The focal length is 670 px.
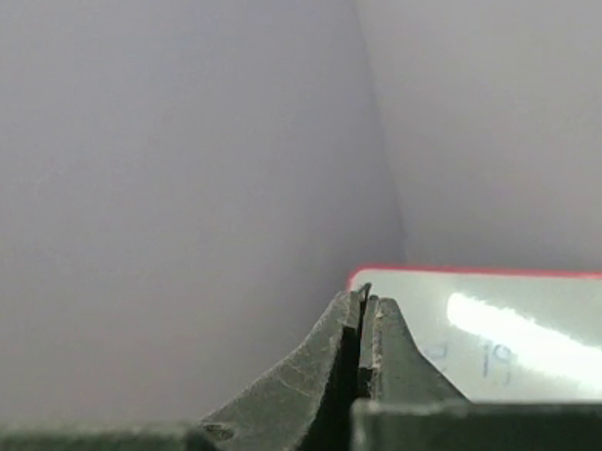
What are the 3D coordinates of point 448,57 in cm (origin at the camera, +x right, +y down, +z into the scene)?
(18.6, -21.0, 82.1)

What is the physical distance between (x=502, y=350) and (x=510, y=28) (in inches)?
14.46

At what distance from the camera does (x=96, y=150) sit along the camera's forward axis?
30.34 inches

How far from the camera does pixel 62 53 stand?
28.65 inches

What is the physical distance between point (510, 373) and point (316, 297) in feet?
1.160

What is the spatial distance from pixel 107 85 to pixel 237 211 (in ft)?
0.741

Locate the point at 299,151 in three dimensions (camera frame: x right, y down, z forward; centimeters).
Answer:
(0.1, -10.0, 92.1)

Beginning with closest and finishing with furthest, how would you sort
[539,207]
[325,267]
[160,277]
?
[539,207], [160,277], [325,267]

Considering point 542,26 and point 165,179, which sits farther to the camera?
point 165,179

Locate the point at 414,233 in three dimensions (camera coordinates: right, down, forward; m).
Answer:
(0.181, 0.012, 1.043)

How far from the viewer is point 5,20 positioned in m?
0.693

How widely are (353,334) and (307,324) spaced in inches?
35.00

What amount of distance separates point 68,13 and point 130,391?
0.448 meters

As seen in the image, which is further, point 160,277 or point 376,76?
point 376,76

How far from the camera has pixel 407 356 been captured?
106 mm

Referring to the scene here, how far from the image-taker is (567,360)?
2.323 ft

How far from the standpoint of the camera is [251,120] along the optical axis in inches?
34.22

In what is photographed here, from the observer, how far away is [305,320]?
0.999m

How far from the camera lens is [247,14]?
2.728 feet

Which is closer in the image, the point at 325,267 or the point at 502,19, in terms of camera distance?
the point at 502,19

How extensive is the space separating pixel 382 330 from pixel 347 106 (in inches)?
33.59

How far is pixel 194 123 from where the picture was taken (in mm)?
827

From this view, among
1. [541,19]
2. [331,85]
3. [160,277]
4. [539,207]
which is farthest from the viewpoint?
[331,85]
